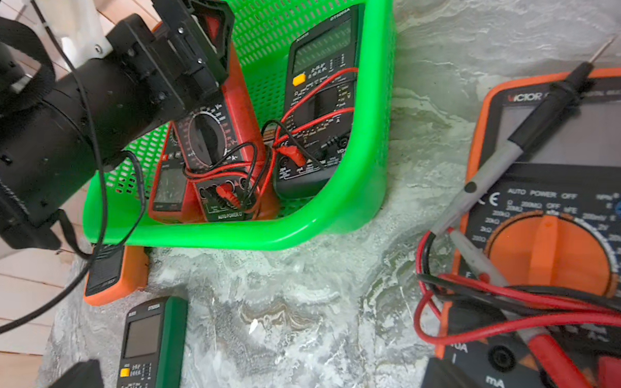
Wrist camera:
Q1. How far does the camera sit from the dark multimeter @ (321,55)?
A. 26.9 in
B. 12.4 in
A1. B

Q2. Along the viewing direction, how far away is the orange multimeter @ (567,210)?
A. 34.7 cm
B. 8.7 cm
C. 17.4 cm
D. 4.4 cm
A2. C

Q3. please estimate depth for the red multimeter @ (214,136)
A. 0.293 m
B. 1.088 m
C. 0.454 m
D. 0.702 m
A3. A

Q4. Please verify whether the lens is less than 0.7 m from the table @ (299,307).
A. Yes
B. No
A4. A

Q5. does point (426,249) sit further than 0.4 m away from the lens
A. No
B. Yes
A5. A

